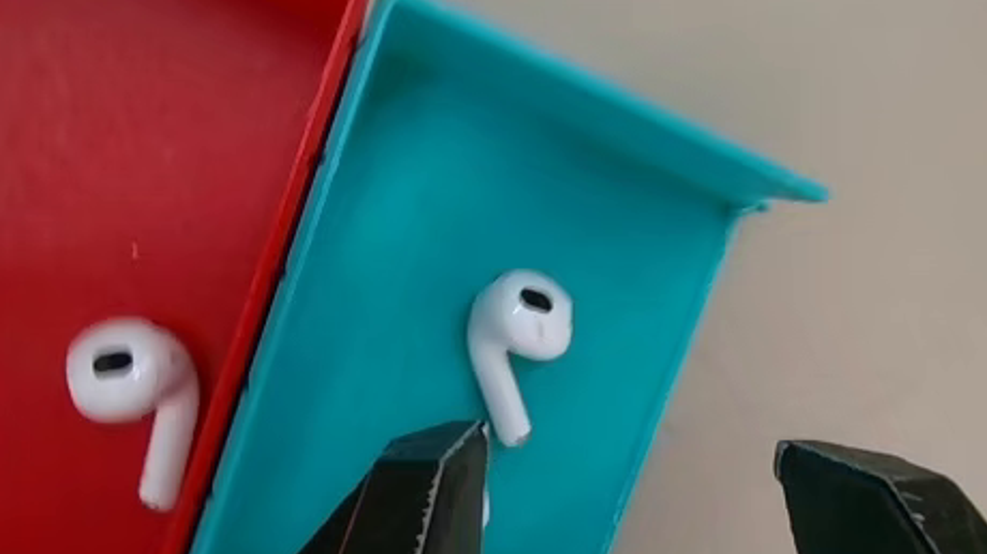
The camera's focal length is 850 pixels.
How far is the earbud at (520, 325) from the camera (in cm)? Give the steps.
Physical size ≈ 2.5 cm
Endpoints: (485, 406), (542, 276)
Apparent size = √((542 − 485)² + (406 − 276)²) = 142 px
Distance from the camera = focal length × physical size ÷ apparent size = 850 × 2.5 ÷ 142 = 15.0 cm
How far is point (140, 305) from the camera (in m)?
0.132
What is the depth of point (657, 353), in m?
0.157
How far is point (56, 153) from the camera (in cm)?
12.4
